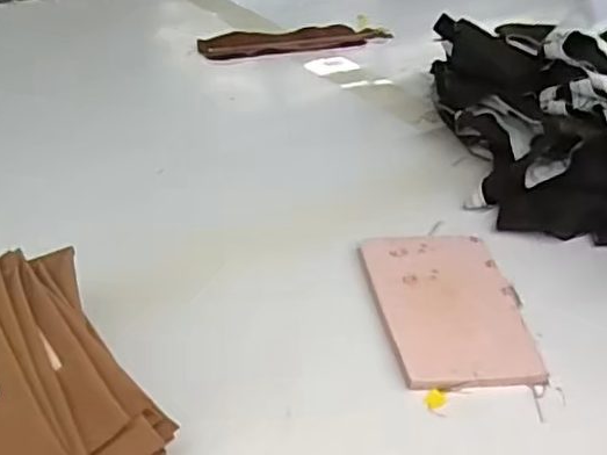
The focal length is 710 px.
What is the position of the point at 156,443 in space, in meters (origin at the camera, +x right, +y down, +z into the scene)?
(-0.084, 0.123, 0.403)

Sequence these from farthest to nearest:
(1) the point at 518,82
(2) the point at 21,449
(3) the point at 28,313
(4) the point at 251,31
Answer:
1. (4) the point at 251,31
2. (1) the point at 518,82
3. (3) the point at 28,313
4. (2) the point at 21,449

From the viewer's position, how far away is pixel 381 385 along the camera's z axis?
50.4 cm

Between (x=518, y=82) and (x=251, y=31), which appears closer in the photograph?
(x=518, y=82)

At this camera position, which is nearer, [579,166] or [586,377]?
[586,377]

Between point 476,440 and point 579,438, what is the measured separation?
7.4cm

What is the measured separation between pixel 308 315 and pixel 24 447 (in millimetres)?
247

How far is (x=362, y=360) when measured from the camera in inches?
20.69

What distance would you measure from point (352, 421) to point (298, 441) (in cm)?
4.0

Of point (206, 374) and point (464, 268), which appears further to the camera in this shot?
point (464, 268)

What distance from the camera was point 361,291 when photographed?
1.933ft

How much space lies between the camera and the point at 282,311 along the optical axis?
57.1cm

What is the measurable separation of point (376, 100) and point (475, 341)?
455 millimetres

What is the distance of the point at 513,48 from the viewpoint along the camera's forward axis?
81.8 cm

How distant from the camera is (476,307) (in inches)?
22.44

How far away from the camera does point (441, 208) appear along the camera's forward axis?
735mm

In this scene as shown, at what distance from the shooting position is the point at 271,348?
0.531 metres

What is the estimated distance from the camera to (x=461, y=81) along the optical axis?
0.838 meters

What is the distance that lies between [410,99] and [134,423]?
62.5 centimetres

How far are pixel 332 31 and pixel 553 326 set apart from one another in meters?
0.696

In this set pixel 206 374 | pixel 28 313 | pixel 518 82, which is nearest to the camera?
pixel 28 313

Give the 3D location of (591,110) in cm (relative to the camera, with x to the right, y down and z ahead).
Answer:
(27.4, -11.1, 67.3)

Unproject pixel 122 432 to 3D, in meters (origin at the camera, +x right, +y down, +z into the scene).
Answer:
(-0.100, 0.113, 0.393)
